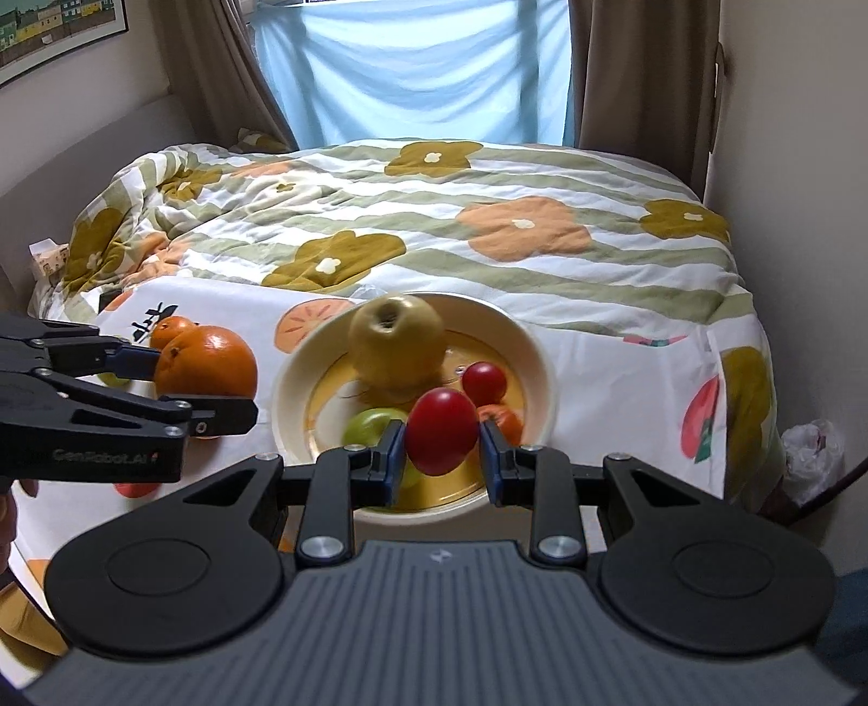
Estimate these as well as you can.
The width across the tomato at (441,435) works out to 2.4 centimetres.
